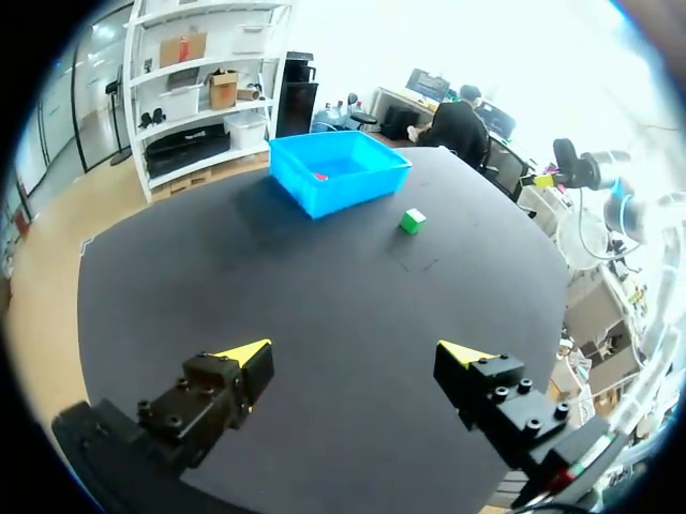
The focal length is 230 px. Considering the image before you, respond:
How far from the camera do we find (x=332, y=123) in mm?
1913

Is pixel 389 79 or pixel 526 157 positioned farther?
pixel 389 79

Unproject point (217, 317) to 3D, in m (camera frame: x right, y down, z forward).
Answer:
(-0.151, 0.062, 0.213)

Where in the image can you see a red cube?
(319,176)

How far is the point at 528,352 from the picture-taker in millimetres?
274

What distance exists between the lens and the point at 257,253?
0.279 meters

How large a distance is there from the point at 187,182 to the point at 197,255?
1580mm

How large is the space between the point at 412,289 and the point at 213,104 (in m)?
1.658

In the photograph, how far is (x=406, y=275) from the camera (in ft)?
1.035

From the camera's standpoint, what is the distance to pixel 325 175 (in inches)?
16.49

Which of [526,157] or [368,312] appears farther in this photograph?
[526,157]

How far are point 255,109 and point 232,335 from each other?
2012 millimetres

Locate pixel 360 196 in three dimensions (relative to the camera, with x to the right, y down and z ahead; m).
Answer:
(0.013, -0.113, 0.379)

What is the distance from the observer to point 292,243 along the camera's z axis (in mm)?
303

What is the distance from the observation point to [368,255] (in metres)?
0.322

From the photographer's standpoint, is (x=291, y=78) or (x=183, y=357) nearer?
(x=183, y=357)

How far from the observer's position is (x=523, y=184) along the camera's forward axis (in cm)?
38.9

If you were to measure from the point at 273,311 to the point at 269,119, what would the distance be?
6.097ft
